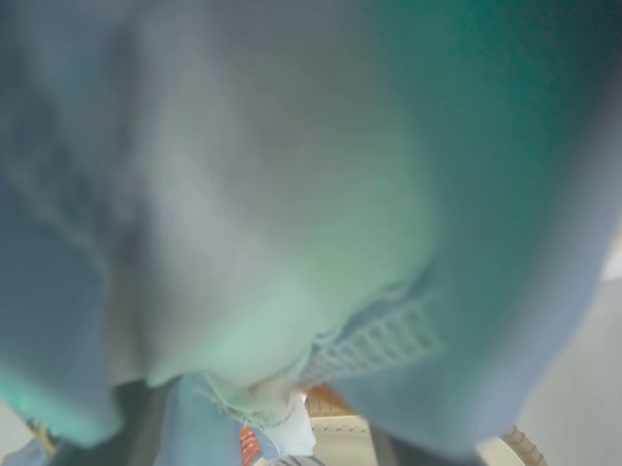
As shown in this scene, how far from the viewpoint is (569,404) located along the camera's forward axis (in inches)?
14.55

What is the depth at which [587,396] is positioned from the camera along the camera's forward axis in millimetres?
377

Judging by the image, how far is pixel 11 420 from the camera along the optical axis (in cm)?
26.0

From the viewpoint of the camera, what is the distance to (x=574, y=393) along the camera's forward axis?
376 millimetres

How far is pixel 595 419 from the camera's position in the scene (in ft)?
1.20

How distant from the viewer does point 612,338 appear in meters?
0.41

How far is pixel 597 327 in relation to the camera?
41.9cm

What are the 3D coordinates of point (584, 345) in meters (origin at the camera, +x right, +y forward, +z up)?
(0.321, 0.405, -0.132)

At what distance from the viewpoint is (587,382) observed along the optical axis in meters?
0.38

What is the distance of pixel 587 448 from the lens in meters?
0.35
